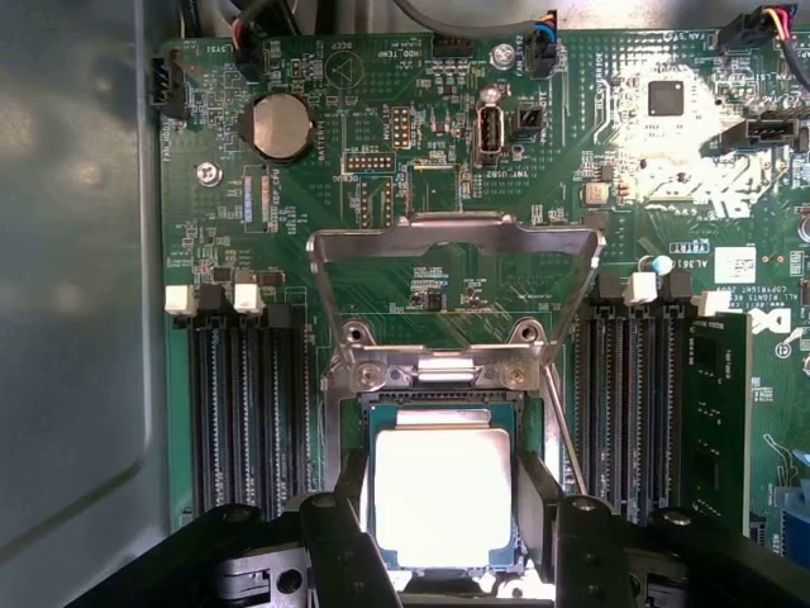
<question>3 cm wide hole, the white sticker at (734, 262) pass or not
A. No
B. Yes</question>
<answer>B.</answer>
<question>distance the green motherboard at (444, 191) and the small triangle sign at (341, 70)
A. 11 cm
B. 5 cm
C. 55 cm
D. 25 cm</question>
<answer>B.</answer>
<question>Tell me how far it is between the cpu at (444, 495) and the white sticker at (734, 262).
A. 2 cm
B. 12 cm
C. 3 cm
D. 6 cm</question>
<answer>B.</answer>
